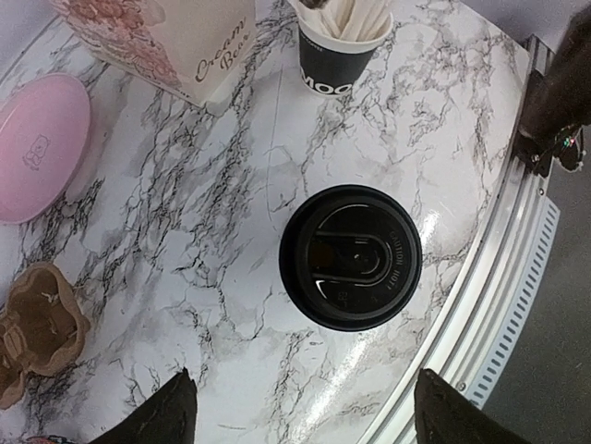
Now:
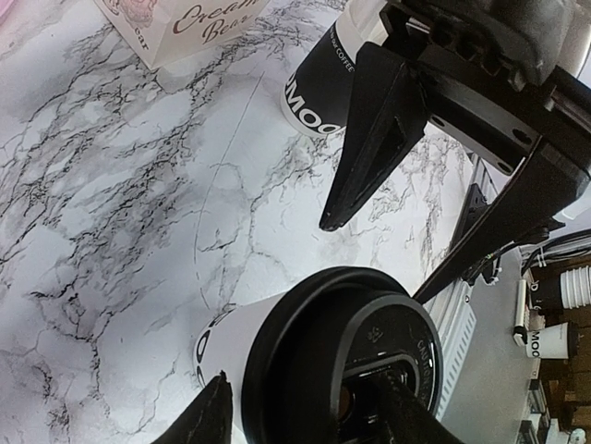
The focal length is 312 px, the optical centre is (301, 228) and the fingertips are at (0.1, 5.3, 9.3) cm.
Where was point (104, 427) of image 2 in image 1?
[233, 338]
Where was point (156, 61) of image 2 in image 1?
[201, 100]
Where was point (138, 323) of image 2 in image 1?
[243, 267]
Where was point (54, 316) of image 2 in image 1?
[192, 278]
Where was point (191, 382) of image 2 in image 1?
[284, 298]
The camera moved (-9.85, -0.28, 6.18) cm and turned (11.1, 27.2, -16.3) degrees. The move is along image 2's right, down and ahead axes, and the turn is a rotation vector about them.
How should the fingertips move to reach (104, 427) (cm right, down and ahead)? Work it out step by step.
Same point in image 1: (233, 338)
Lens distortion: too large to triangulate
Estimated depth ~ 12.9 cm
Right of the camera ~ -11.3 cm
Down from the camera ~ 11.4 cm
Offset = (right, down, depth) - fingertips = (-11.3, 11.4, 12.9) - (0.1, 5.3, 9.3) = (-11.4, 6.1, 3.6) cm
Would the fingertips close on that exact spot? no
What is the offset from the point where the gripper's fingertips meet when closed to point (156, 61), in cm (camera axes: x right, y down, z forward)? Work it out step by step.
Same point in image 1: (201, 100)
Lens distortion: too large to triangulate
Estimated depth ~ 19.3 cm
Right of the camera ~ -10.8 cm
Down from the camera ~ -12.4 cm
Offset = (right, down, depth) - fingertips = (-10.8, -12.4, 19.3) - (0.1, 5.3, 9.3) = (-10.9, -17.7, 10.0) cm
Would the fingertips close on that exact spot? no
